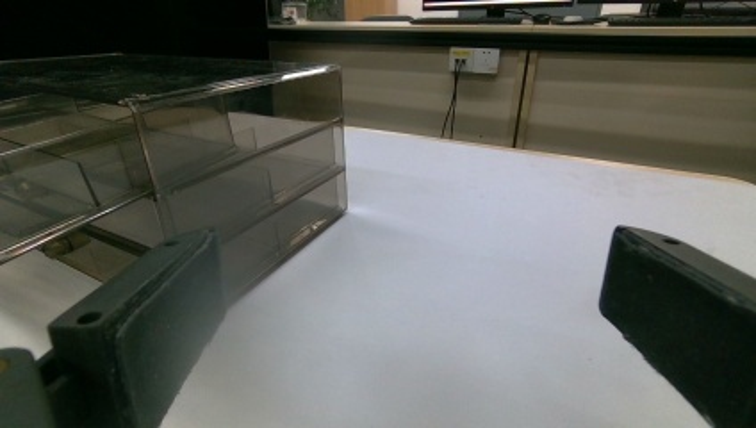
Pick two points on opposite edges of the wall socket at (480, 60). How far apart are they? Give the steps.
Actual size ~ 13.4 cm
Endpoints: (449, 59), (499, 62)
Size in the image = sqrt((499 - 449)**2 + (62 - 59)**2) = 50 px
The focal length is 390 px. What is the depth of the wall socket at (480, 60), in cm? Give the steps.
Distance from the camera = focal length * actual size / size in the image = 390 * 13.4 / 50 = 104.5 cm
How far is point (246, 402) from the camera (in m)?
0.15
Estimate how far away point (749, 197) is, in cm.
32.8
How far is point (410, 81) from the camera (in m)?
1.16
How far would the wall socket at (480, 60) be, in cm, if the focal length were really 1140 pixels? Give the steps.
Distance from the camera = focal length * actual size / size in the image = 1140 * 13.4 / 50 = 305.5 cm
